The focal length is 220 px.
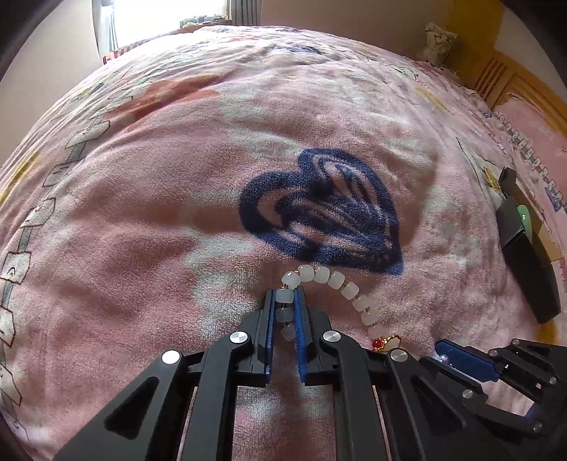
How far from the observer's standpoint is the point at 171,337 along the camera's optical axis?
0.098 metres

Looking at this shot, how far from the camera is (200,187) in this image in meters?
0.142

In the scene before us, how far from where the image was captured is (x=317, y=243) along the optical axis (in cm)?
13.7

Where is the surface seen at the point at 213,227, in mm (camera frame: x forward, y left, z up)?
(133, 44, 10)

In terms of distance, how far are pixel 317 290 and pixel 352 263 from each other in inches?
1.21

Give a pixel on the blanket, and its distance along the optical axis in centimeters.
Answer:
[177,213], 13.2 centimeters

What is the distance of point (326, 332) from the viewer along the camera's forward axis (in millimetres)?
80

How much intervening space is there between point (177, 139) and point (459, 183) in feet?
0.964

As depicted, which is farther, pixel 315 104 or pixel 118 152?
pixel 315 104

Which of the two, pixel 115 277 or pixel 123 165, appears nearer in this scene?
pixel 115 277

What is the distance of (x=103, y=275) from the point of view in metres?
0.104

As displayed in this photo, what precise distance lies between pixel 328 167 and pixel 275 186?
48mm

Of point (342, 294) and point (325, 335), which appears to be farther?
point (342, 294)

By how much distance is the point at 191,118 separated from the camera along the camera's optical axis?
17.5cm

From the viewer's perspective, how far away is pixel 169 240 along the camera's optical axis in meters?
0.124

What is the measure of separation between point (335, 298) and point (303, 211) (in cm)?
6.0

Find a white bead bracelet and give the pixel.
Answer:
[340, 284]

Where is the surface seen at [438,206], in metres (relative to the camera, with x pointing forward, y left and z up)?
(0.166, -0.149, 0.036)

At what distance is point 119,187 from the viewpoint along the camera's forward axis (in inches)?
5.21

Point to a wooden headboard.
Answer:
(496,78)
